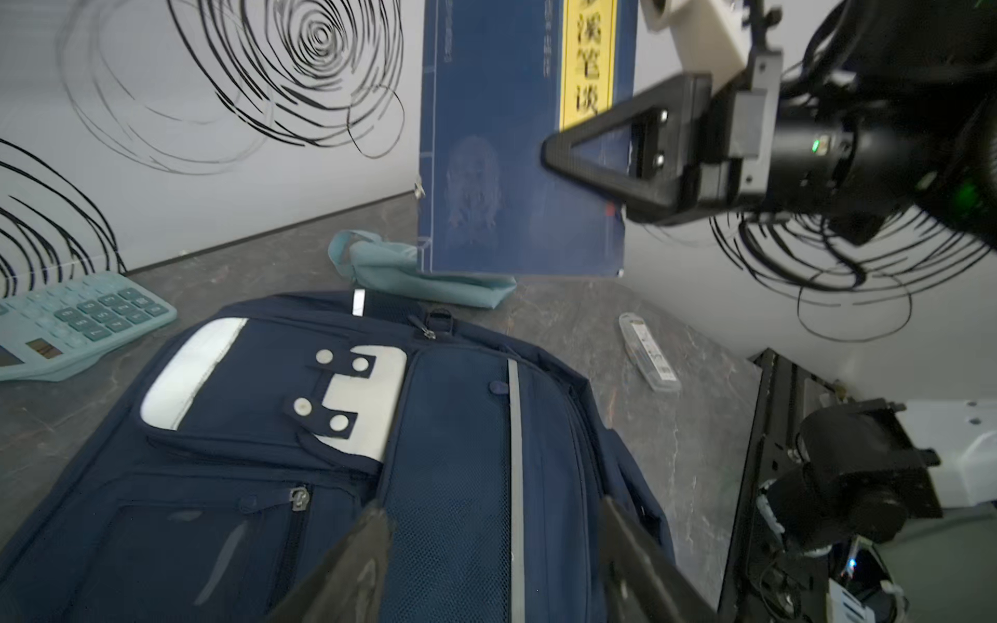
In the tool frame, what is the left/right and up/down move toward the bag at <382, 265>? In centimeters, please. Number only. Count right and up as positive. (-14.5, -6.3)
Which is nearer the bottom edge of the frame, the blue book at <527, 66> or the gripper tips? The gripper tips.
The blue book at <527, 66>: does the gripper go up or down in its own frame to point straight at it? up
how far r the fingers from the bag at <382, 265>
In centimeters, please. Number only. 41.8
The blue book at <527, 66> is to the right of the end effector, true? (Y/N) Y.
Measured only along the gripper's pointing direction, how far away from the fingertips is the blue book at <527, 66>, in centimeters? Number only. 18.8
